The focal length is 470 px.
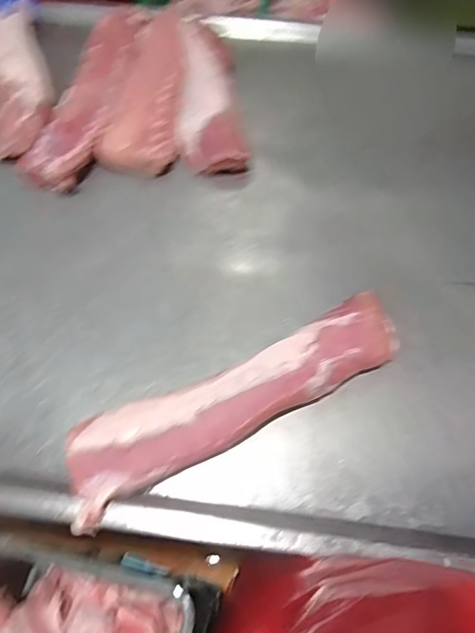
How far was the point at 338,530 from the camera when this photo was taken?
0.620 m

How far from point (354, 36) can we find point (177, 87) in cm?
52.3

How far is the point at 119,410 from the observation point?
641 mm

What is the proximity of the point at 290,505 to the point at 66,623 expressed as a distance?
0.394 m

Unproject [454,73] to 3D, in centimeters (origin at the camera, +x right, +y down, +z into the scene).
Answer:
(45.6, -51.3, 98.9)

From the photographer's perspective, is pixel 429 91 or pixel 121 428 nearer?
pixel 121 428

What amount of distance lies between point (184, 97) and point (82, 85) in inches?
8.74

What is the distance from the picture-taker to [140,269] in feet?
2.607

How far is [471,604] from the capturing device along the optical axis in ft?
0.885

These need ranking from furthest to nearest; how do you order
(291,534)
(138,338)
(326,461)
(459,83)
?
(459,83) → (138,338) → (326,461) → (291,534)

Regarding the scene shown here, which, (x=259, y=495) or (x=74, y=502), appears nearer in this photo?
(x=74, y=502)

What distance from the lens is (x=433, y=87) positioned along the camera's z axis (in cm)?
102.6

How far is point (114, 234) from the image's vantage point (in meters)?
0.809

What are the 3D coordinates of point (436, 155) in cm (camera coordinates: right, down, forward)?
(39.7, -32.3, 93.8)

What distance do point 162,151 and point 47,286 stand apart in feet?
1.108

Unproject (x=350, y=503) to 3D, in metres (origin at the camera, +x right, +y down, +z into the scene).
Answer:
(0.153, 0.253, 0.636)

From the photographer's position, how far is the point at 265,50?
1.093m

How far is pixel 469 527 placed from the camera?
24.69 inches

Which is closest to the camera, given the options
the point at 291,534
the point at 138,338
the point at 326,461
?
the point at 291,534

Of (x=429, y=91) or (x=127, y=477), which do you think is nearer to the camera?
(x=127, y=477)

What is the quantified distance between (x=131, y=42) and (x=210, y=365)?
78.9cm

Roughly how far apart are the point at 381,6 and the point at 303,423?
45.08 inches

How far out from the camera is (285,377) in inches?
25.97
